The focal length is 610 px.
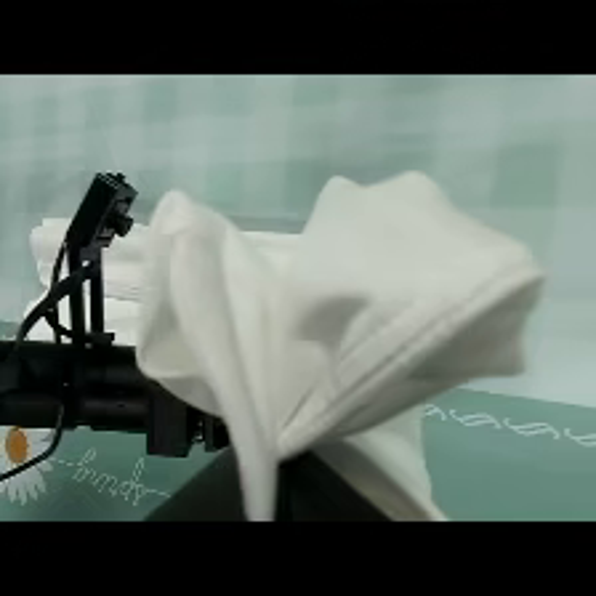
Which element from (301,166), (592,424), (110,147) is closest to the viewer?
(592,424)

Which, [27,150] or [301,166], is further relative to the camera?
[27,150]

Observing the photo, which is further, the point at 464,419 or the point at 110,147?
the point at 110,147

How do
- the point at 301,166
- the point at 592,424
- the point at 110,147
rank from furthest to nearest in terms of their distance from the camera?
the point at 110,147 > the point at 301,166 > the point at 592,424

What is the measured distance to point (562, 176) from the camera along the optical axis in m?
0.369

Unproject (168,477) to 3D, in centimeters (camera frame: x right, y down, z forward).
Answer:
(-8.0, 13.0, 54.4)

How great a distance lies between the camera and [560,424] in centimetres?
36.6

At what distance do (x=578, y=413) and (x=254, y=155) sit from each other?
0.301 m

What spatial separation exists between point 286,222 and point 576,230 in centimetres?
20.3

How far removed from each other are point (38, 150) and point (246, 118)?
26.4cm

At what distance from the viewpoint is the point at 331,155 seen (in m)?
0.455

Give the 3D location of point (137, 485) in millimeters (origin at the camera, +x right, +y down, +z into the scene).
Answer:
(-112, 142, 564)

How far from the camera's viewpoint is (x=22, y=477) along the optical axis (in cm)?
65.5

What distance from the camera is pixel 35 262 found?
0.644m

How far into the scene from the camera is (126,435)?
57.5cm

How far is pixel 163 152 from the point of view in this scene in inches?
21.57

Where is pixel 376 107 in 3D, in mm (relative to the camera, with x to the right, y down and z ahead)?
(84, -160, 435)

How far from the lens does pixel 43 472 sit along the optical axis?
63.6 cm

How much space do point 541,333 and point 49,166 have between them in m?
0.499

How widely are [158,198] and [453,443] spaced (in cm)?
32.7

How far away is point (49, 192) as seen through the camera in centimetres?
63.3

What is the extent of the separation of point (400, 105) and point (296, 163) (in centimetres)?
8.8

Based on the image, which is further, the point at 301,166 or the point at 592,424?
the point at 301,166
